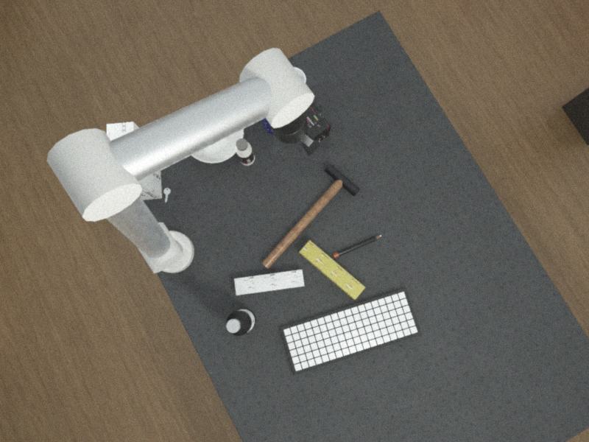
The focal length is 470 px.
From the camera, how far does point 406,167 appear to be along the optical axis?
1336mm

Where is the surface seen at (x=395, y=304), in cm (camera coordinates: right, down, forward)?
(27.2, 22.5, 126.2)

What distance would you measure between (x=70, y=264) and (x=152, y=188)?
3.732 ft

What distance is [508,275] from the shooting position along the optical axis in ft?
4.222

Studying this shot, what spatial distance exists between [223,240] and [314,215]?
0.264 metres

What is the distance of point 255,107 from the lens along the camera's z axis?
0.723 meters

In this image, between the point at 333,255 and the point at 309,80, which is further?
the point at 309,80

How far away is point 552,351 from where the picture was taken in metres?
1.256

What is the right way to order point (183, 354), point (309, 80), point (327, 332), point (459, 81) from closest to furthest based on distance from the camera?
point (327, 332) < point (309, 80) < point (183, 354) < point (459, 81)

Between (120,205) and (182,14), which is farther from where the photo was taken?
(182,14)

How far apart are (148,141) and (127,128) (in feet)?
1.778

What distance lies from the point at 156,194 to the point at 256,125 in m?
0.344

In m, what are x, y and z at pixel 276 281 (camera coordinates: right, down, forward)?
(-0.048, 0.162, 1.256)

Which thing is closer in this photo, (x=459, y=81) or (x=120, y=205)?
(x=120, y=205)

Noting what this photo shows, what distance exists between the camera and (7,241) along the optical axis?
2.156 meters

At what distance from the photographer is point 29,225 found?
216.7 cm

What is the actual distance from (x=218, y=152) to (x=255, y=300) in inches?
17.02

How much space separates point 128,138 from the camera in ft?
2.109

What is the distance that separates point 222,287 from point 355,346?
1.290 feet

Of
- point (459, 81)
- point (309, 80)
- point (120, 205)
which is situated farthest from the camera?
point (459, 81)

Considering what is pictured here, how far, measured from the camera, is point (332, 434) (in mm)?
1231

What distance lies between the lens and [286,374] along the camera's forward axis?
4.116ft

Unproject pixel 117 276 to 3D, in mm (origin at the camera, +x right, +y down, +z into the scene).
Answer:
(-802, 252, 2126)
